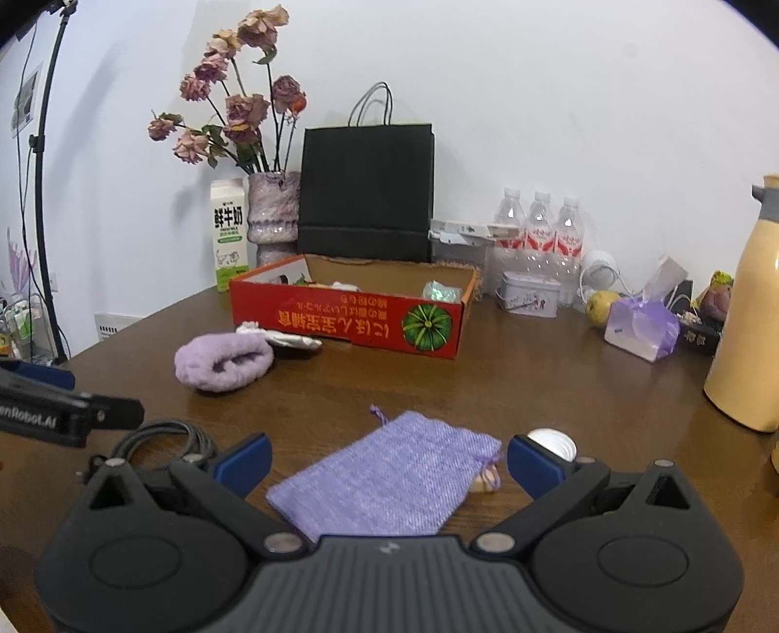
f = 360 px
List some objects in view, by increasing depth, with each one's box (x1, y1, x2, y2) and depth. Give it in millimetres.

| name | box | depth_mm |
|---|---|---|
| purple drawstring pouch | [267, 408, 501, 542] | 236 |
| white round lid | [527, 428, 576, 462] | 254 |
| fluffy purple headband | [174, 333, 274, 392] | 320 |
| red cardboard box | [230, 255, 476, 358] | 419 |
| purple tissue pack | [604, 297, 680, 362] | 442 |
| yellow round fruit | [585, 290, 621, 329] | 538 |
| black paper bag | [297, 124, 434, 261] | 610 |
| milk carton | [211, 178, 249, 292] | 620 |
| clear plastic water bottle | [553, 197, 584, 306] | 620 |
| marbled flower vase | [247, 172, 300, 266] | 634 |
| clear plastic water bottle | [519, 192, 554, 276] | 649 |
| clear plastic water bottle | [485, 188, 527, 293] | 658 |

